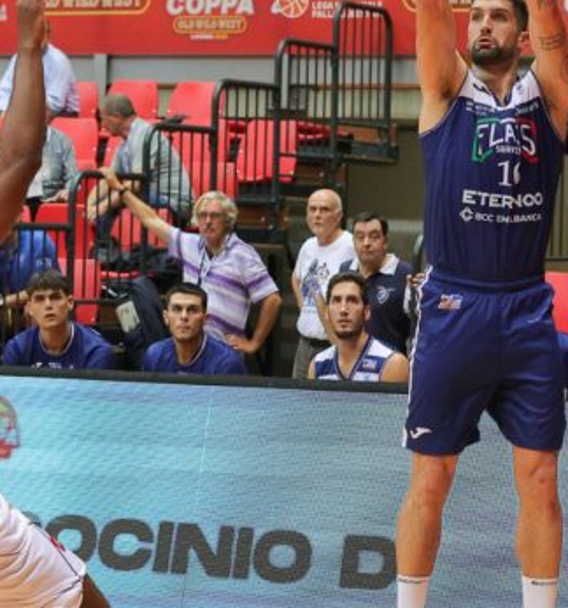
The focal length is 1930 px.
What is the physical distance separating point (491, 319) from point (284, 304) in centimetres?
801

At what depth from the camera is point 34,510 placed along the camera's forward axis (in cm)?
979

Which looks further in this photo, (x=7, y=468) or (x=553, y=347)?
(x=7, y=468)

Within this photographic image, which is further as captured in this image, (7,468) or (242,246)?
(242,246)

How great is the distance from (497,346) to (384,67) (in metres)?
8.65

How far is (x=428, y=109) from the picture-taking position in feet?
21.8

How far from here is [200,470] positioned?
9312 millimetres

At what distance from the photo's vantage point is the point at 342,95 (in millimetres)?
15194

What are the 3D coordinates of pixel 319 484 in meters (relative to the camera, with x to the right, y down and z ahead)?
(0.17, 0.84, 9.02)

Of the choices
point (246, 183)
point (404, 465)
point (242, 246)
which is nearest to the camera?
point (404, 465)

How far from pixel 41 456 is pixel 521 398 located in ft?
12.6

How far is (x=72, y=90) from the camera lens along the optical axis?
1599cm

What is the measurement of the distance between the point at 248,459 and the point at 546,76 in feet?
10.4

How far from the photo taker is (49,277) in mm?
10650

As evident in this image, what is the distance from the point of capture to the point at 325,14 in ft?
50.8

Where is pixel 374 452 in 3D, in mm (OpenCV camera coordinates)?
(418, 690, 8934)

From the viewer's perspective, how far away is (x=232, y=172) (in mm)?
14362

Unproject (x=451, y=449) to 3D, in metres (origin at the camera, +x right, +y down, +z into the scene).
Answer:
(0.57, 0.50, 6.62)

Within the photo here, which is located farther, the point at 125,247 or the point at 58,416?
the point at 125,247

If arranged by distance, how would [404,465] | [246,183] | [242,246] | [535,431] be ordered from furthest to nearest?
1. [246,183]
2. [242,246]
3. [404,465]
4. [535,431]

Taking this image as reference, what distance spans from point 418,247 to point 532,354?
19.0 feet

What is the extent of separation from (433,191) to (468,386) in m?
0.68

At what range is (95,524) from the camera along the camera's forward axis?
377 inches
